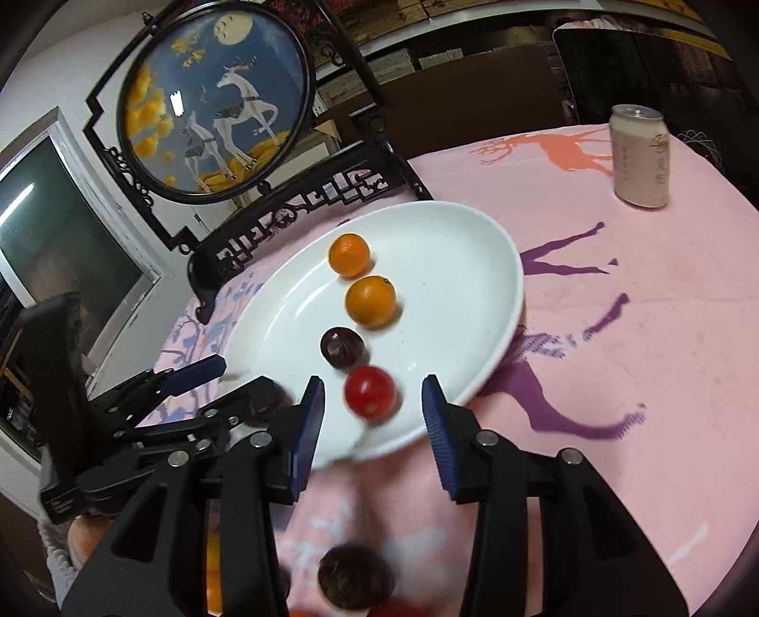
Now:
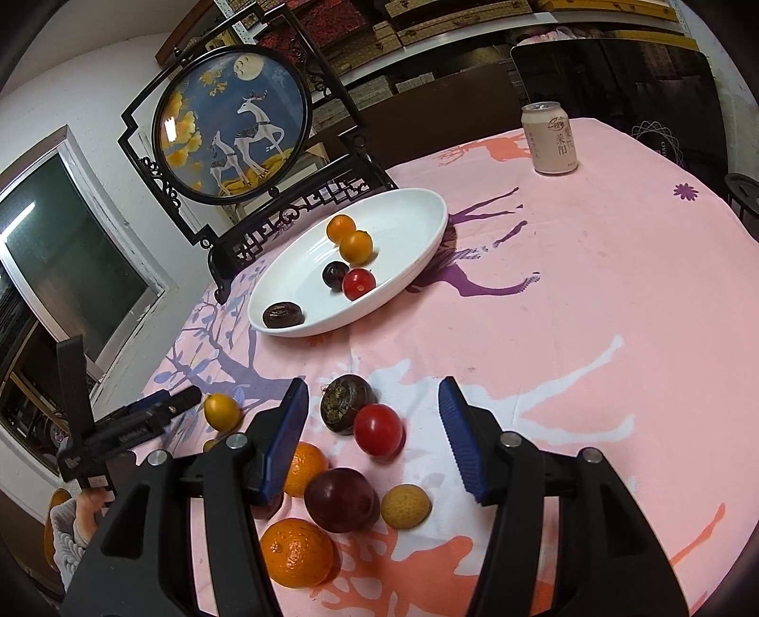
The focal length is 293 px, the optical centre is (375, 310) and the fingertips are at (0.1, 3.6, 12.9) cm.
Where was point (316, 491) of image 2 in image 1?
out of view
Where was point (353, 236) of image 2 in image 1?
[367, 286]
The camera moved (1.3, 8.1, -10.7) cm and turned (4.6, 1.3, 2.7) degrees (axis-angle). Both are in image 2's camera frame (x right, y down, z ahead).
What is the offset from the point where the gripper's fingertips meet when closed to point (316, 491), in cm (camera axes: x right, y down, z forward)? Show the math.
Same point in image 1: out of view, so can't triangulate
Depth ≈ 13.0 cm
Right of the camera ≈ -3.1 cm
Down from the camera ≈ 9.5 cm
Offset = (right, down, depth) − fingertips = (-3.1, 9.5, 13.0) − (0.1, 3.6, 12.9) = (-3.2, 5.9, 0.1) cm
If I closed now, would that point be between the fingertips? no
